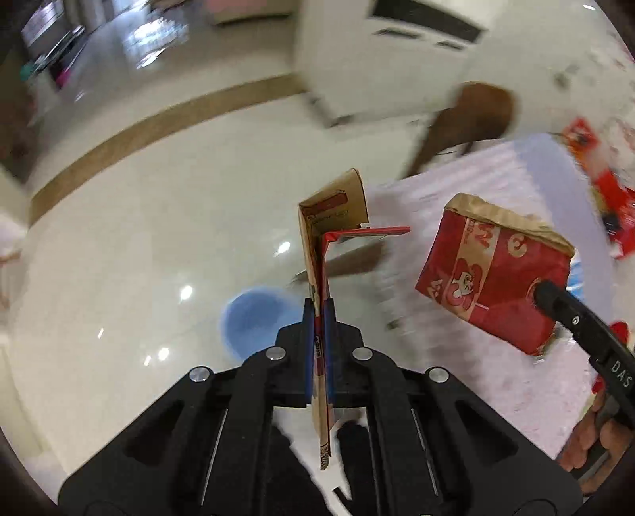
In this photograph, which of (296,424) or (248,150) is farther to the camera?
(248,150)

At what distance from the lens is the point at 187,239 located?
908mm

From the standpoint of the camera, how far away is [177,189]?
3.175 ft

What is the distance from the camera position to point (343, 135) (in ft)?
4.090

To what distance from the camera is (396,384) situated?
6.9 centimetres

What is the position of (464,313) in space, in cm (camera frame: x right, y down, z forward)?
(11.2, 5.3, 16.0)

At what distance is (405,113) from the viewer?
1417 mm

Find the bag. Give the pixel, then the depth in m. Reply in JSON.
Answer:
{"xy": [492, 274], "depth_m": 0.145}

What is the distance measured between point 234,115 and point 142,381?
137.8 centimetres

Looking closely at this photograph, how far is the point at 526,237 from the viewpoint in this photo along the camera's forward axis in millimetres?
126

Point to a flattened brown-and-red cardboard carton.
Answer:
(333, 214)

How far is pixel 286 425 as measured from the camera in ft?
2.452

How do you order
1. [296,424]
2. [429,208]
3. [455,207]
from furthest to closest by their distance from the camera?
[296,424] > [429,208] > [455,207]

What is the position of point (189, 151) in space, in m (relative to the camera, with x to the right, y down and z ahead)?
(-0.653, -0.466, 1.040)

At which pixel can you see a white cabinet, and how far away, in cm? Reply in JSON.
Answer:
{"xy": [381, 48], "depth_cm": 79.6}

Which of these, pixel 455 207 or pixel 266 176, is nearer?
pixel 455 207

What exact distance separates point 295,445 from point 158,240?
3.331ft

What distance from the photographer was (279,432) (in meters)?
0.667

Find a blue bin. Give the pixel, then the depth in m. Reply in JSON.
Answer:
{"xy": [254, 322], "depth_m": 0.830}

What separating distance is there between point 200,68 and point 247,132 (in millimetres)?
878

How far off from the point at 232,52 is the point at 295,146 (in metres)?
1.184
